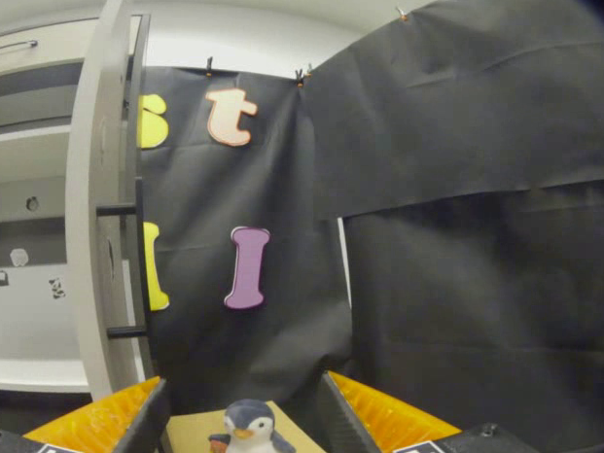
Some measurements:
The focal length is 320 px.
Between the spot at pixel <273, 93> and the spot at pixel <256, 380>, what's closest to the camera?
The spot at pixel <256, 380>
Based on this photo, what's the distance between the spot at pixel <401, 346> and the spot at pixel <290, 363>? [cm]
39.6 cm
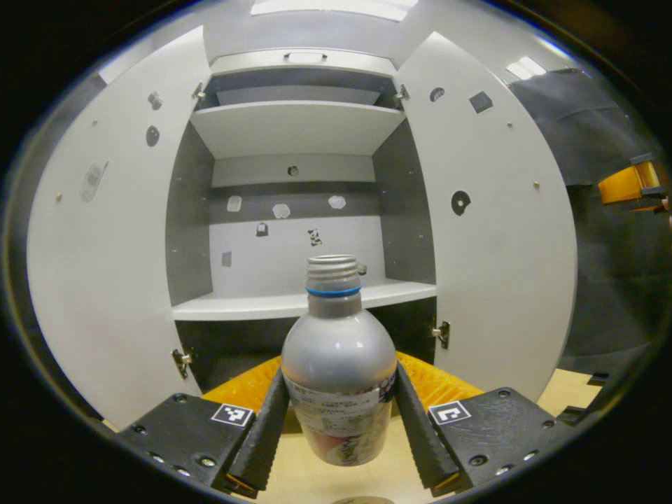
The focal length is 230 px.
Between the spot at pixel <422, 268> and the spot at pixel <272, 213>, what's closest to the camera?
The spot at pixel <422, 268>
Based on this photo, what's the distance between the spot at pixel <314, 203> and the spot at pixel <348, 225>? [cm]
11.8 cm
